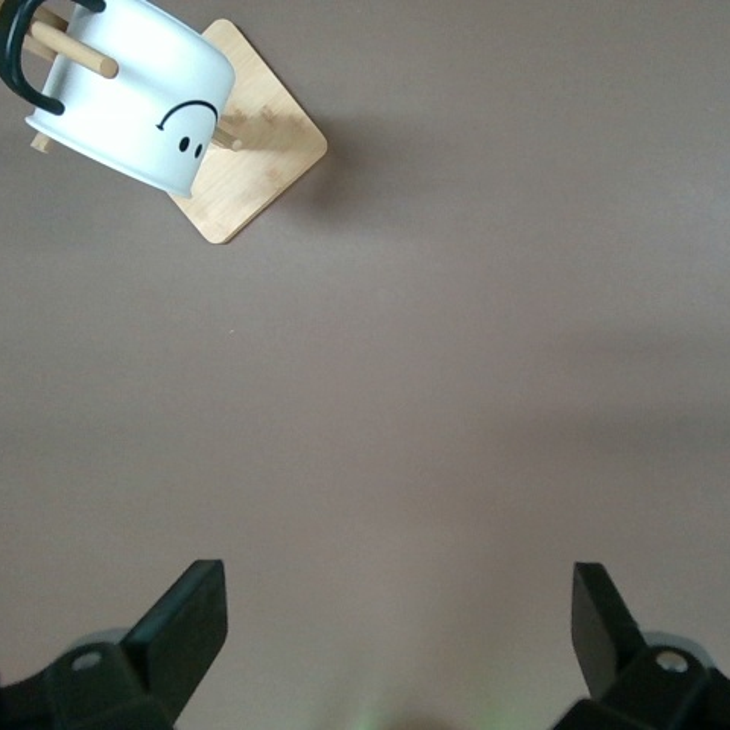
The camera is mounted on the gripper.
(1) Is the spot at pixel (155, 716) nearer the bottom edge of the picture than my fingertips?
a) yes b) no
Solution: a
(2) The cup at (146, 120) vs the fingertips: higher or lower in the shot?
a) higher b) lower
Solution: a
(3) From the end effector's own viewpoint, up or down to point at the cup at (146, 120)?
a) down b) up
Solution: b
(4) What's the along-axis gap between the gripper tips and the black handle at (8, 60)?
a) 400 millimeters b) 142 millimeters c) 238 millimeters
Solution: b
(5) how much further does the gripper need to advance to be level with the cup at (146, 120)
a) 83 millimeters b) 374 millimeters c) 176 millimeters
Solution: c
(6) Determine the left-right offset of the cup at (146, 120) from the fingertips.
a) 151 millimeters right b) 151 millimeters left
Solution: b
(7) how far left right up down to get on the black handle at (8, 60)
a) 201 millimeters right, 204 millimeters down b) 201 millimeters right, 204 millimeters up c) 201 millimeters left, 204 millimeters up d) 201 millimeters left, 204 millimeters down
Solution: c
